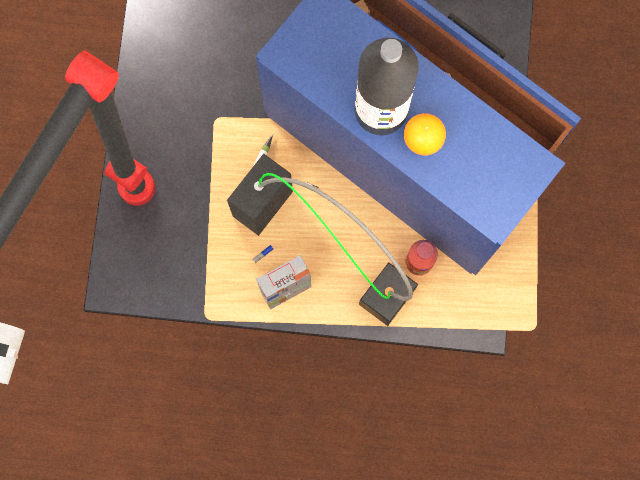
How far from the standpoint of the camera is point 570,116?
2096mm

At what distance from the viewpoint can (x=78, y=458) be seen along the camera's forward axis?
3140 millimetres

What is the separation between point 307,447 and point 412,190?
1.199 metres

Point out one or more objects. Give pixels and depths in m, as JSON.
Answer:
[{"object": "box", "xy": [284, 282], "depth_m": 2.194}]

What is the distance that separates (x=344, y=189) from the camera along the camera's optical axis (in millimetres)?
2405

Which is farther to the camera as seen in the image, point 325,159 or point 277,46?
point 325,159

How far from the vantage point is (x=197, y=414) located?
3158mm

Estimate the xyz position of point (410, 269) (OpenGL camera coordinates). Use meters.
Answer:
(0.169, -0.055, -2.354)

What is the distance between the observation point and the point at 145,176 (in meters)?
2.376

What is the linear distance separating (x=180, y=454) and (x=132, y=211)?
0.946 metres

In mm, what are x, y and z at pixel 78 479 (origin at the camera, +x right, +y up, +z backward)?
(-600, -595, -3131)

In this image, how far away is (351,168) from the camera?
230.8cm

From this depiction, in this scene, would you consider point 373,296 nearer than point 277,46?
No

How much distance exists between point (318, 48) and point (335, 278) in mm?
481

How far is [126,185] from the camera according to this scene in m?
2.246

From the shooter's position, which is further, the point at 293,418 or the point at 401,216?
the point at 293,418

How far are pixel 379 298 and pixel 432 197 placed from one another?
11.74 inches

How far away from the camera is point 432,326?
236.0cm
